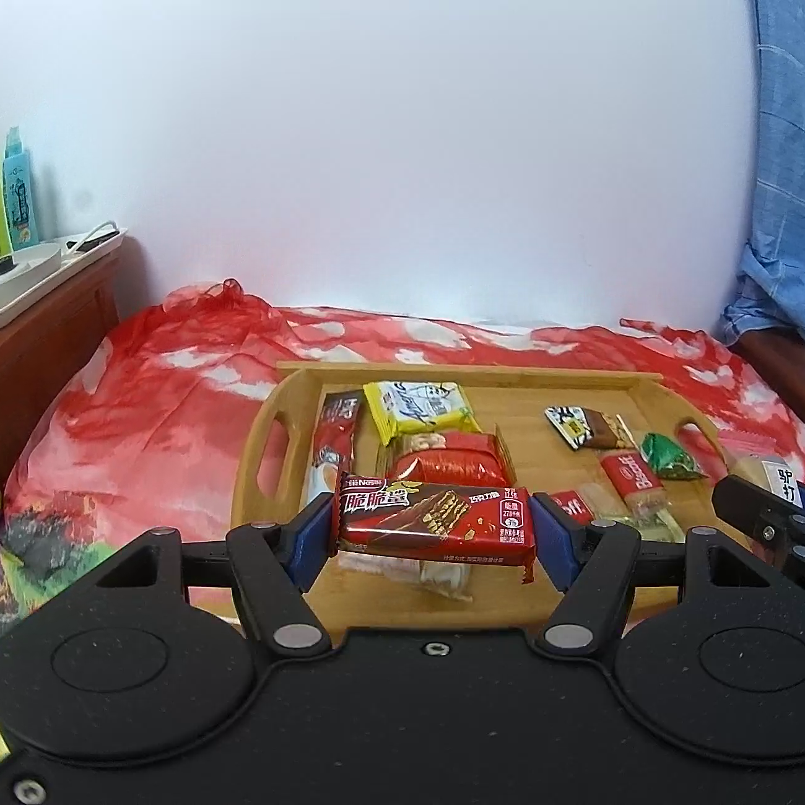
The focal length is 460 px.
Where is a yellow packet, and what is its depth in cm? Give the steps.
Position in the image: (419, 409)
Edges: (370, 414), (467, 401)
Size in pixels = √((467 − 370)² + (414 − 401)²) = 98 px
True size ≈ 7.8 cm
Depth = focal length × true size ÷ size in pixels = 460 × 7.8 ÷ 98 = 36.6 cm
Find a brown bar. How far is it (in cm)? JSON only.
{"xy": [588, 429], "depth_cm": 35.5}
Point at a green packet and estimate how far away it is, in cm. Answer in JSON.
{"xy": [665, 457], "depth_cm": 32.2}
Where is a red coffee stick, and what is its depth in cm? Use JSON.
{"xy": [334, 446], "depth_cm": 31.5}
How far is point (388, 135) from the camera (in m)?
0.525
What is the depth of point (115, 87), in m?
0.424
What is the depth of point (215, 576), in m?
0.087
